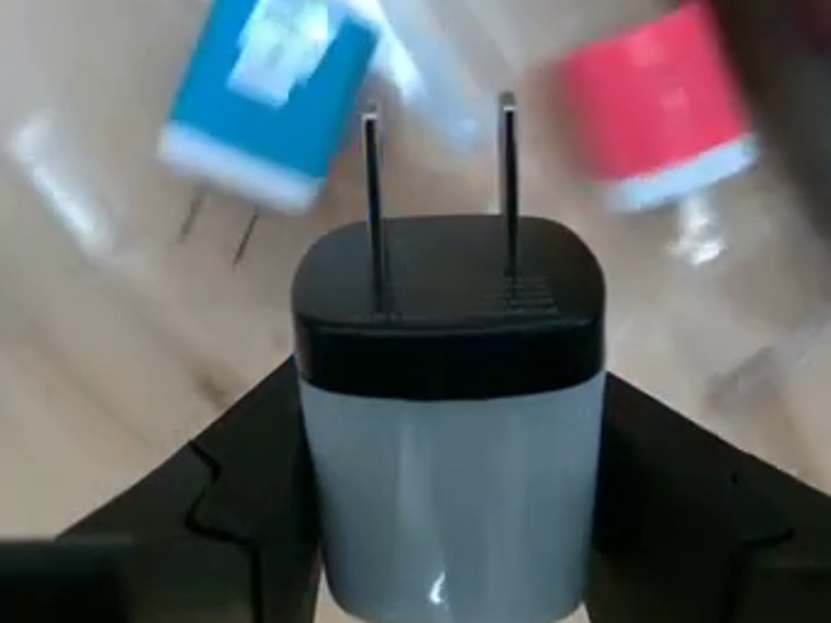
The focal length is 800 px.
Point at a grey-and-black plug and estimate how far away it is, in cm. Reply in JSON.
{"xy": [446, 404], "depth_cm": 7.1}
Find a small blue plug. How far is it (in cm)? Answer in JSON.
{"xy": [270, 94], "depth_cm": 14.8}
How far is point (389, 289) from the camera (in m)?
0.07
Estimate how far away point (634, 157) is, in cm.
15.6
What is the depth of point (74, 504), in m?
0.20
